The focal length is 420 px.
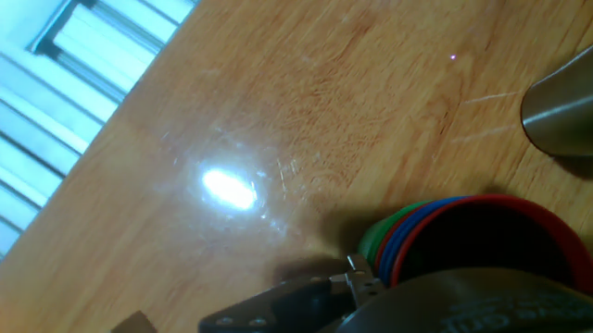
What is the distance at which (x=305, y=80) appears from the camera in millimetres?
305

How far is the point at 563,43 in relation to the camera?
12.60 inches

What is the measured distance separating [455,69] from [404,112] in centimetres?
5.1

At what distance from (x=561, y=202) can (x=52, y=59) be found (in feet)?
1.252

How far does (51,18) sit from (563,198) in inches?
15.33

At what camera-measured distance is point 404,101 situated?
30.8cm

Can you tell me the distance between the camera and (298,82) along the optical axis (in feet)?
0.999

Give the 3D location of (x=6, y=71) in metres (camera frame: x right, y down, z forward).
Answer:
(-0.208, -0.068, 0.295)

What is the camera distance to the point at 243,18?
30.7 centimetres

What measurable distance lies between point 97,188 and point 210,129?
0.283 feet

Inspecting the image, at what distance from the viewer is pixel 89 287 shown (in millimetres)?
283

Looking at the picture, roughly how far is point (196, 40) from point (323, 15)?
94 mm

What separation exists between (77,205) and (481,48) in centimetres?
31.1

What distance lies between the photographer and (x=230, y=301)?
0.944ft

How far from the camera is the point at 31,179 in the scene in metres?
0.289

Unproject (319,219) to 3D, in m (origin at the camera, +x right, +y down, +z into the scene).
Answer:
(0.012, 0.037, 0.297)

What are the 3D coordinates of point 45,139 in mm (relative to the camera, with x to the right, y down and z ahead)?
(-178, -20, 292)

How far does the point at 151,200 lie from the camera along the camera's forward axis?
11.45 inches
